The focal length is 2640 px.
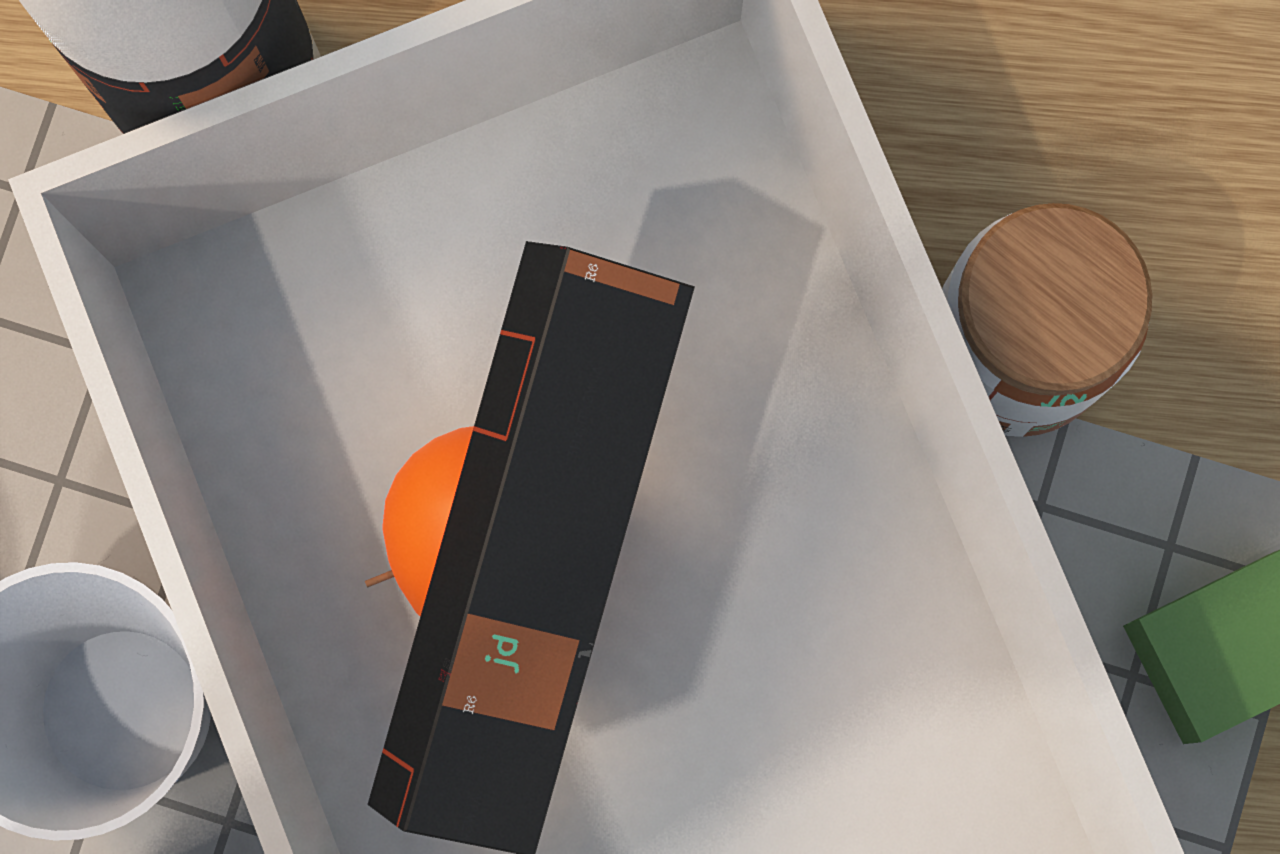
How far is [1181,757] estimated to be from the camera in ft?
3.045

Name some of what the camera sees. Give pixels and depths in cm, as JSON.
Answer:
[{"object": "cup", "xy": [91, 701], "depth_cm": 92.8}, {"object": "box", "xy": [529, 549], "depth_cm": 82.6}]

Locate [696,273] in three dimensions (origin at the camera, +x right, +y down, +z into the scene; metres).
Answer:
(0.020, -0.055, 0.950)

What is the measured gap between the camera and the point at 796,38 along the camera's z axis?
2.824ft

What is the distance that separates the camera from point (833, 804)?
92.3 centimetres

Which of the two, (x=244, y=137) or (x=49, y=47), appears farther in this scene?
(x=49, y=47)

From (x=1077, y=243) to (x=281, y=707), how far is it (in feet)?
1.041

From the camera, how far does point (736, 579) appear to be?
3.065 ft

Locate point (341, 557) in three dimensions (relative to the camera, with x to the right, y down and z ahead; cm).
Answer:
(-10.6, 4.6, 93.6)

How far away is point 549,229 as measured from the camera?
3.124 feet

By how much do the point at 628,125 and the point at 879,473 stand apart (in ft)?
0.510

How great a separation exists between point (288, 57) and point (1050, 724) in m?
0.342

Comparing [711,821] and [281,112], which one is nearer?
[281,112]

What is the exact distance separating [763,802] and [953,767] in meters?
0.068

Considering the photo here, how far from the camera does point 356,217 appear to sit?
953mm

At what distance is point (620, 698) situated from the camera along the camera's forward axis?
3.046 ft

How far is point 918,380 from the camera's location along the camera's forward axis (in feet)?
2.922

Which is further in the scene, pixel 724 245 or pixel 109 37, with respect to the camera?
pixel 724 245
